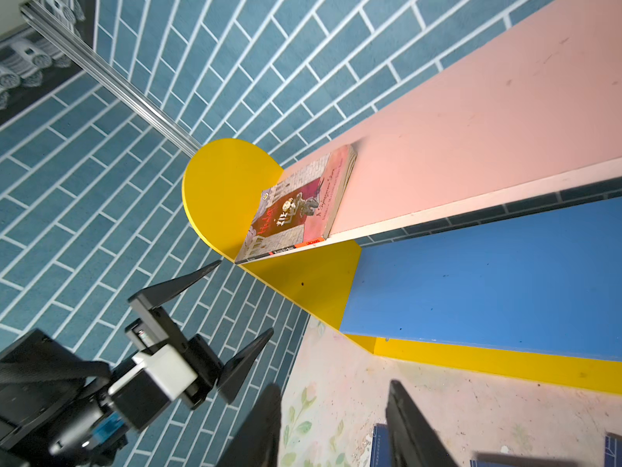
The topmost book near (295, 215), left or right of the fingertips, and how much?
1. left by 42 millimeters
2. right by 42 millimeters
Answer: 1.
How far back from the lens is the topmost book near (295, 215)?
1. 631 millimeters
2. 339 millimeters
3. 1175 millimeters
Answer: 2.
